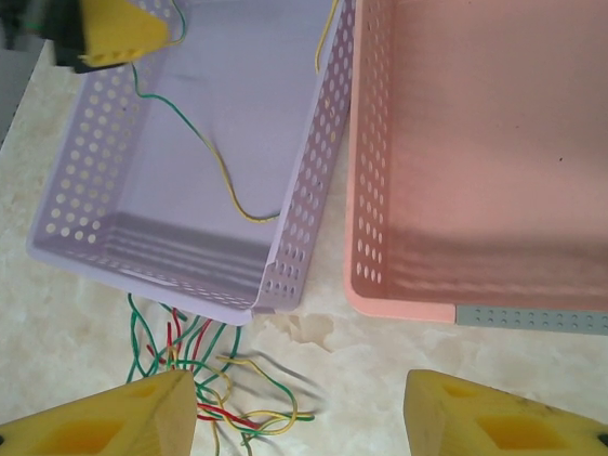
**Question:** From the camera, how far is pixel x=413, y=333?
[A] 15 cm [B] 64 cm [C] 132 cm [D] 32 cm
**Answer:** [D]

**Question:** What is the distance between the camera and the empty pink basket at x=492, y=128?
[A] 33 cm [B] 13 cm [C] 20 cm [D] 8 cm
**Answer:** [A]

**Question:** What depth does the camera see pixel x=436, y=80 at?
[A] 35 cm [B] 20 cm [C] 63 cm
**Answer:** [A]

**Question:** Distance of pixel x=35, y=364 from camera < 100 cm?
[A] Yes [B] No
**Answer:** [A]

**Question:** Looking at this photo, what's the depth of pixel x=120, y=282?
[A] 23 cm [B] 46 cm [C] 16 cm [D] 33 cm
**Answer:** [D]

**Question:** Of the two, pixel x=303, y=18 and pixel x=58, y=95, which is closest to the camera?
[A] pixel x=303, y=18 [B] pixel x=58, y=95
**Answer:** [A]

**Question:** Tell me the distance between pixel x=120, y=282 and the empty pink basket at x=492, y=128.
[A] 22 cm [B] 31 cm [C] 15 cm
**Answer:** [B]

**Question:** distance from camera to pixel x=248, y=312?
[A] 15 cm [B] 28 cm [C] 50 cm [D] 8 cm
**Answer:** [B]

